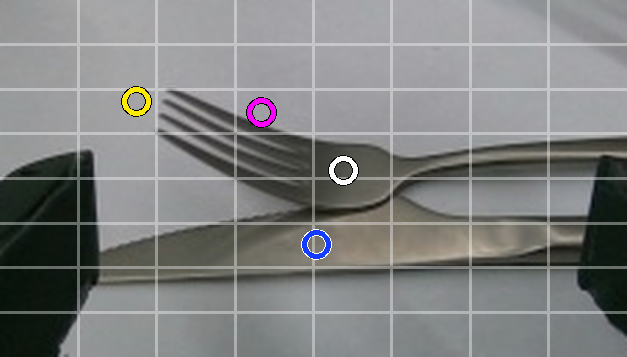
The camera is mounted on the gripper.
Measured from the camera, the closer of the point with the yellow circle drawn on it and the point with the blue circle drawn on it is the point with the blue circle drawn on it.
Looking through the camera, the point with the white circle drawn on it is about 16 cm away.
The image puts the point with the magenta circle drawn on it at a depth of 18 cm.
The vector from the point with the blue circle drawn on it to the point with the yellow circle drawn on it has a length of 8 cm.
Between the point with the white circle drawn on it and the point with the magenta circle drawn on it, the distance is 3 cm.
